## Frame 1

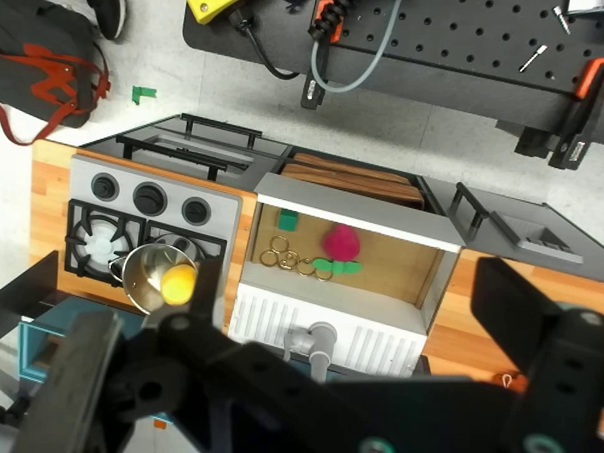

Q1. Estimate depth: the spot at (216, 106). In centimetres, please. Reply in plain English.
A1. Its depth is about 132.5 cm.

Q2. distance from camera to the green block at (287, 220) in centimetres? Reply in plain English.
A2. The green block at (287, 220) sits about 83.5 cm away.

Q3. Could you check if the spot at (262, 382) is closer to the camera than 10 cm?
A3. Yes

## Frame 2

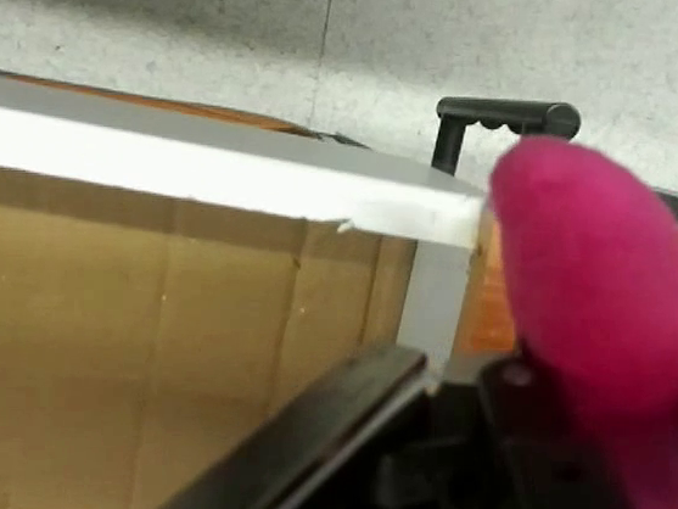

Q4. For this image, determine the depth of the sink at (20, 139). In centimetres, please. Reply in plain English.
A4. 20.3 cm.

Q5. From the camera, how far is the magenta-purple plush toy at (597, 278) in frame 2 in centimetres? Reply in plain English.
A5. Looks like 13.5 cm.

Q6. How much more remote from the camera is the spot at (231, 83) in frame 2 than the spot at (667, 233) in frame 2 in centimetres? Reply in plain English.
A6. Roughly 64.5 cm farther from the camera.

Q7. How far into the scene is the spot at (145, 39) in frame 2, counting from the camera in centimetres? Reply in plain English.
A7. Roughly 77.4 cm.

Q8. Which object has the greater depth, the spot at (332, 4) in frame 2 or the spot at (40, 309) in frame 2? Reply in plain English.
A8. The spot at (332, 4) in frame 2 is further.

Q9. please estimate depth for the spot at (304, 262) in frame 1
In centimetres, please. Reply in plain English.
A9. Close to 86.7 cm.

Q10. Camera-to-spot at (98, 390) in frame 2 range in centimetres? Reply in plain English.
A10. Estimated at 28.9 cm.

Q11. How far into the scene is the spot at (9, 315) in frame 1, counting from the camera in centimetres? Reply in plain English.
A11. The camera is 76.3 cm from the spot at (9, 315) in frame 1.

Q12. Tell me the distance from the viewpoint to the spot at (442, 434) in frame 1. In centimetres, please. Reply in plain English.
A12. About 8.4 cm from the camera.

